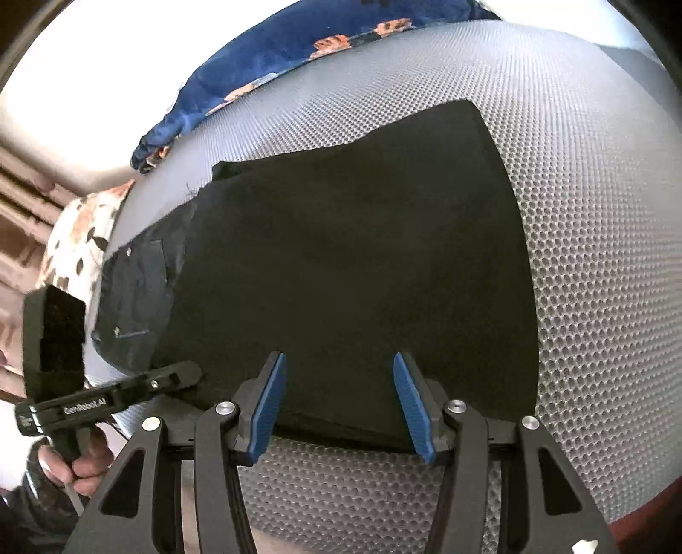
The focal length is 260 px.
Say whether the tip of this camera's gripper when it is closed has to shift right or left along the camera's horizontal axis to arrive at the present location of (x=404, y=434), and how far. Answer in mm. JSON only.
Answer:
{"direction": "right", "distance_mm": 30}

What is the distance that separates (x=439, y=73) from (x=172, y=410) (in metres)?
0.424

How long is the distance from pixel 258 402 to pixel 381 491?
8.7 cm

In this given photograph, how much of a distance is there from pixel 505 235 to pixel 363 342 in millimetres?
95

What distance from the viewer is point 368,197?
16.0 centimetres

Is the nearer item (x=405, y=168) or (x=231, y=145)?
(x=405, y=168)

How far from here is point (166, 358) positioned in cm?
18.7

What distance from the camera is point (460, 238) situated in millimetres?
124

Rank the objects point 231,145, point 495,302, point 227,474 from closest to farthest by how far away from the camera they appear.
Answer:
point 227,474
point 495,302
point 231,145

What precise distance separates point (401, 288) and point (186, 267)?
189 mm

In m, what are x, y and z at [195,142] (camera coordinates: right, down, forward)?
(-0.281, -0.284, 0.399)

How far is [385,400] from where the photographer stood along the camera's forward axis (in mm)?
120

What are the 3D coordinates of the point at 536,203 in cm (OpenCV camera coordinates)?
(12.0, -5.2, 12.1)

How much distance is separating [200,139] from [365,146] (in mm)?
405

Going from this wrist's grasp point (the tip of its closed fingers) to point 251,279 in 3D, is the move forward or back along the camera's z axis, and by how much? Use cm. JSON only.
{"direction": "forward", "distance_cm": 4.8}

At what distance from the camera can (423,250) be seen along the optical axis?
13.1 cm

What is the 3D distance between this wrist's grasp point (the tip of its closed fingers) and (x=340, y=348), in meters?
0.009

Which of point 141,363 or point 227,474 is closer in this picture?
point 227,474

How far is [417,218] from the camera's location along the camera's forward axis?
0.461 ft

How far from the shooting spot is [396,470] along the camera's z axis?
107 mm

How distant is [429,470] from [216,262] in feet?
0.667

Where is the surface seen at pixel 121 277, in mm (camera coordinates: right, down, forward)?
(-323, -16, 288)

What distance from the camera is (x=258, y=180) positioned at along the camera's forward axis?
20.3cm

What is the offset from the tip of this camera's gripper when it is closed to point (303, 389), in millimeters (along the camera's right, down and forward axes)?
(-21, 20, 7)

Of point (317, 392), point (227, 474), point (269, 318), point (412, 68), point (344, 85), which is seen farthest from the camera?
point (344, 85)

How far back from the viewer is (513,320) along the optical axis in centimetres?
10.4

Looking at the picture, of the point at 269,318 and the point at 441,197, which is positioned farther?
the point at 269,318
